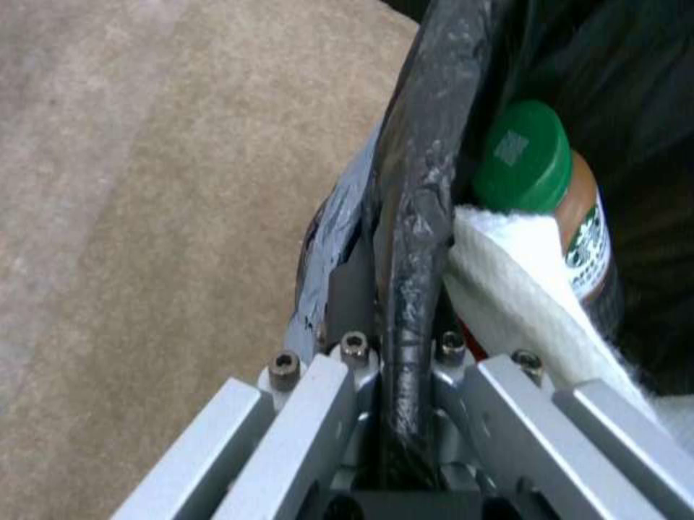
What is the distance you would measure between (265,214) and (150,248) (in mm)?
129

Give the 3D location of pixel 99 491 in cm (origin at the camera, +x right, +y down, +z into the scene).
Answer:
(-21.6, 15.3, 30.6)

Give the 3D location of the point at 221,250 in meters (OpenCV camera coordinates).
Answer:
(-0.142, -0.008, 0.401)

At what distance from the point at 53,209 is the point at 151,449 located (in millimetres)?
214

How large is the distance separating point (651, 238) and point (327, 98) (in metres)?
0.416

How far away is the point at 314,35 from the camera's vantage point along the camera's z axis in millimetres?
548

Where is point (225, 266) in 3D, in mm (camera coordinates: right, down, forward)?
(-136, 6, 396)

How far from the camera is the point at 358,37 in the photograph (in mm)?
576

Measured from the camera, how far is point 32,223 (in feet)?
1.158

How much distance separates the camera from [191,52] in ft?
1.550

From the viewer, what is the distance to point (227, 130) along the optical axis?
17.73 inches

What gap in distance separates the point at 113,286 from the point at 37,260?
2.79 inches

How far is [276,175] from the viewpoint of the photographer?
1.484 feet

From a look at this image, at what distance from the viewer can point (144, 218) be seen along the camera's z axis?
0.386 m

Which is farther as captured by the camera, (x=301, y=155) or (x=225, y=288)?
(x=301, y=155)

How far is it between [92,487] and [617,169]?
42.8 centimetres

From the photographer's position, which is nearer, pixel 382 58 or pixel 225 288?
pixel 225 288

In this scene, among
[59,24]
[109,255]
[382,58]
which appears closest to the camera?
[109,255]

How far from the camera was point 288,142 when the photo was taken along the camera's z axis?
0.473m

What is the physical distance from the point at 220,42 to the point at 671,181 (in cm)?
50.4

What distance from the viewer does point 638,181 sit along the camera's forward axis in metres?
0.184

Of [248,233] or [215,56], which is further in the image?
[215,56]

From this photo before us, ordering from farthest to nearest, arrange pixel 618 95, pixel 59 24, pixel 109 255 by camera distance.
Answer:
pixel 59 24 → pixel 109 255 → pixel 618 95
